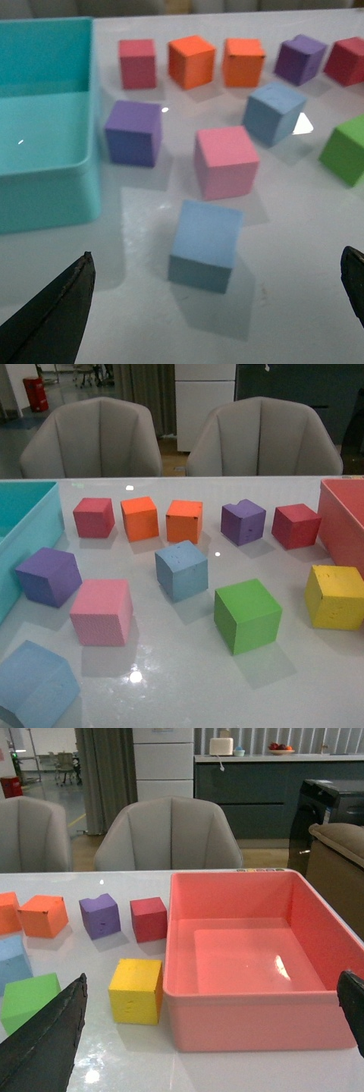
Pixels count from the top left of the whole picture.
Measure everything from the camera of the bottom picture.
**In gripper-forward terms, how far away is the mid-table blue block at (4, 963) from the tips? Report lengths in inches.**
10.4

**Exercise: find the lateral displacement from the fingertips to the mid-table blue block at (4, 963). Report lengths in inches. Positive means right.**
-10.1

